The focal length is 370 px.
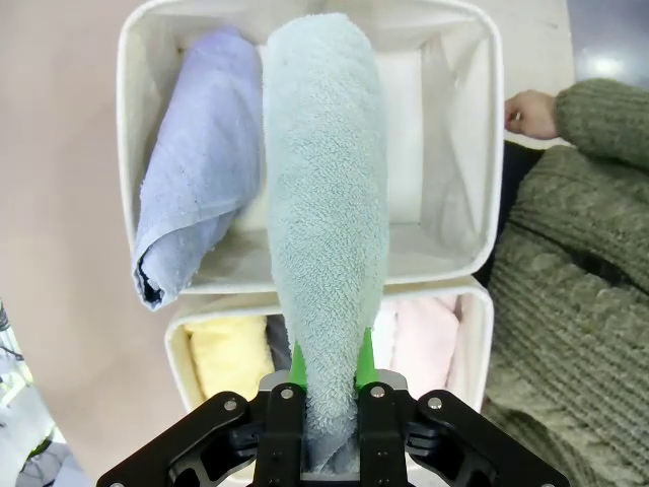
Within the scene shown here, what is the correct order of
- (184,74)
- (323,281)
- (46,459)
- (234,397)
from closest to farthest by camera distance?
1. (234,397)
2. (323,281)
3. (184,74)
4. (46,459)

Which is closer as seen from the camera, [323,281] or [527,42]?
[323,281]

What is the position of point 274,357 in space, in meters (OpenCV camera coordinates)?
(-0.054, 0.112, 0.377)

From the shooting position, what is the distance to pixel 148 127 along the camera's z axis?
263 mm

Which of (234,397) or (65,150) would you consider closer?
(234,397)

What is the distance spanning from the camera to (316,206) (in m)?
0.140

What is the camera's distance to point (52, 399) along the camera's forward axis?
443mm

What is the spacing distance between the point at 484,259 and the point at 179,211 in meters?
0.237

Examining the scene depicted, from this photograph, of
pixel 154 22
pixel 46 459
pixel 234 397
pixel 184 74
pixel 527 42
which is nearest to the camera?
pixel 234 397

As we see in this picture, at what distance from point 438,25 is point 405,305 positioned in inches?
10.13

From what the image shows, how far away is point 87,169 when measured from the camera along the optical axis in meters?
0.352

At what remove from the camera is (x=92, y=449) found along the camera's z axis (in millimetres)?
483

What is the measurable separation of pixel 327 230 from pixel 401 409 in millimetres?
69

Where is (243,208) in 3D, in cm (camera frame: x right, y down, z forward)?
(-8.0, -4.3, 35.7)

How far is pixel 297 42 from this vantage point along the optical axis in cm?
17.3

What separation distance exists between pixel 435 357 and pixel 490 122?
0.250 m

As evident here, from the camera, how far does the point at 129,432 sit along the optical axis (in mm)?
473

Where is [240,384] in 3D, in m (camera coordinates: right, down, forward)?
(-0.083, 0.131, 0.344)

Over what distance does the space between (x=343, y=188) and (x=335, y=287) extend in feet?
0.133

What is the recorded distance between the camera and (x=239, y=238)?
37.4 centimetres

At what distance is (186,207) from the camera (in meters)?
0.223

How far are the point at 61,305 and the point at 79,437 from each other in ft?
0.875

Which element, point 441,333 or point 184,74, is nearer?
point 184,74
